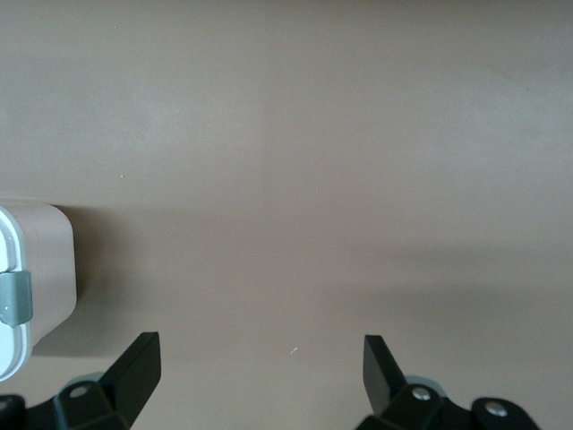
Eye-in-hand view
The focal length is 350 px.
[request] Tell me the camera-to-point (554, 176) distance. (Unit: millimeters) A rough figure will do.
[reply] roughly 512 mm
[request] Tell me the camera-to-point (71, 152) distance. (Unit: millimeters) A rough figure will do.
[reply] roughly 543 mm
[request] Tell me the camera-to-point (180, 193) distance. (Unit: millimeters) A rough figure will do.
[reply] roughly 542 mm
